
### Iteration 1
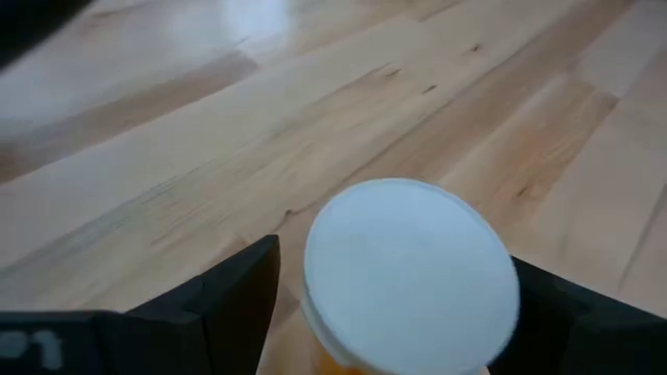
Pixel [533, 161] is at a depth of 19.2 centimetres.
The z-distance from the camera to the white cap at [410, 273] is 7.1 centimetres.
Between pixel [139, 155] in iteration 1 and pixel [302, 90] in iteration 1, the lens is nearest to pixel [139, 155] in iteration 1.
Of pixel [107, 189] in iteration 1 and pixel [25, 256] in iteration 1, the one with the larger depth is pixel [107, 189] in iteration 1.

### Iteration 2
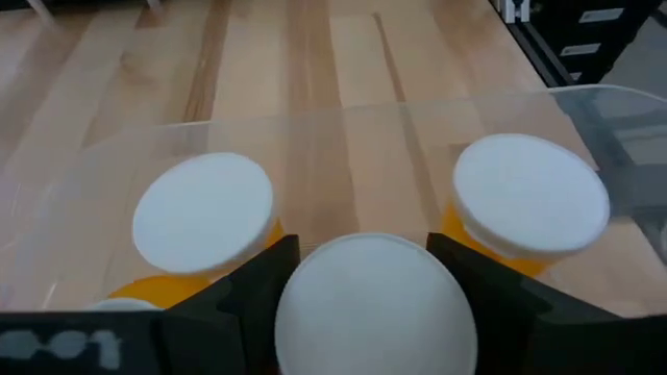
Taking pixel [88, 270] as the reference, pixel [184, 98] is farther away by 7.4 centimetres.

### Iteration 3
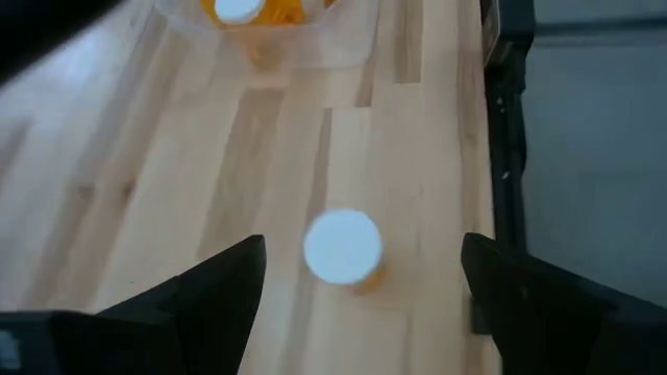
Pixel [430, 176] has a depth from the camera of 27.3 centimetres.
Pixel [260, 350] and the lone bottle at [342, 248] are 11.6 centimetres apart.
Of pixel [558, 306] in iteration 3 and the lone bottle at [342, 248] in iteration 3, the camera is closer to pixel [558, 306] in iteration 3.
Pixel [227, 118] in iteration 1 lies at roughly 18.9 centimetres from the camera.
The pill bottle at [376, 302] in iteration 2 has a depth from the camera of 6.8 centimetres.
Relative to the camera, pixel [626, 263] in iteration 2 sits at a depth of 15.8 centimetres.
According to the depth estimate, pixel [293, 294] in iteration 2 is 7.2 centimetres from the camera.
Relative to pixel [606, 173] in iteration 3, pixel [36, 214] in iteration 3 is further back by 7.5 centimetres.
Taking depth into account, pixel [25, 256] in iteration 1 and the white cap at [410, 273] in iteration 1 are 15.0 centimetres apart.
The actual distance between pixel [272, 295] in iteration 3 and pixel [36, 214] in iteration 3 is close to 27.7 centimetres.
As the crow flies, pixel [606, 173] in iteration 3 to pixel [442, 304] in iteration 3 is 17.4 centimetres.
